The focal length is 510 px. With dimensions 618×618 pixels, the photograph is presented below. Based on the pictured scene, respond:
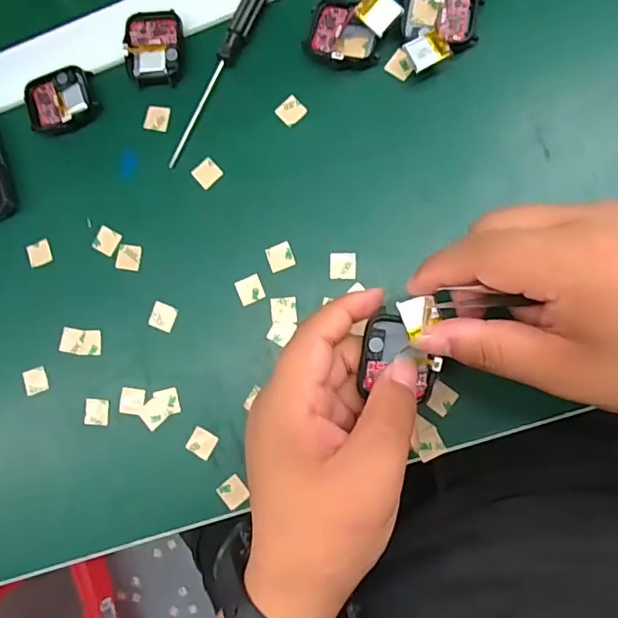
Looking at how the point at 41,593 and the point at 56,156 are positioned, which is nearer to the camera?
the point at 56,156

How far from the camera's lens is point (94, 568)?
2.986 feet

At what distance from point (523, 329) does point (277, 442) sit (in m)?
0.117

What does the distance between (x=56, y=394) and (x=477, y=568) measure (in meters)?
0.265

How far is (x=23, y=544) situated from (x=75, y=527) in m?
0.039

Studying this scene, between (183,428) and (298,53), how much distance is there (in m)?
0.242

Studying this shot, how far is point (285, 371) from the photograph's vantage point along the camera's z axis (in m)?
0.232

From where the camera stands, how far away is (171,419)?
0.306 meters

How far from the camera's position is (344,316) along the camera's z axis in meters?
0.243

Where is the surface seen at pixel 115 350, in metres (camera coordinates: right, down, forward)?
(-0.122, 0.026, 0.318)

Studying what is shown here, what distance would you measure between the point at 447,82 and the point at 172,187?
0.181 meters

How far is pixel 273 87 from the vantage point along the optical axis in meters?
0.318

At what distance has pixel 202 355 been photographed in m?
0.311

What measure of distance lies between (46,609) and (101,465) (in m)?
0.966

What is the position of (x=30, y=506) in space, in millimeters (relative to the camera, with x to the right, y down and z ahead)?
(-173, 123, 314)

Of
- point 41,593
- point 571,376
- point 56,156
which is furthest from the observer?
point 41,593

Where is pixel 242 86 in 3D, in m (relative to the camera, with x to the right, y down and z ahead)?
(-0.042, -0.141, 0.321)

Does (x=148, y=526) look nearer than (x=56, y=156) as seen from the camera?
Yes

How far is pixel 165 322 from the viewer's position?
31.3cm

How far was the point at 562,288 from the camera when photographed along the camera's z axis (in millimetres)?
187

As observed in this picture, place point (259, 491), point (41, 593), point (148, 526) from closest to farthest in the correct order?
point (259, 491), point (148, 526), point (41, 593)

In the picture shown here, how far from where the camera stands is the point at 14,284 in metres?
0.330

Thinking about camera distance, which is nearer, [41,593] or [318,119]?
[318,119]
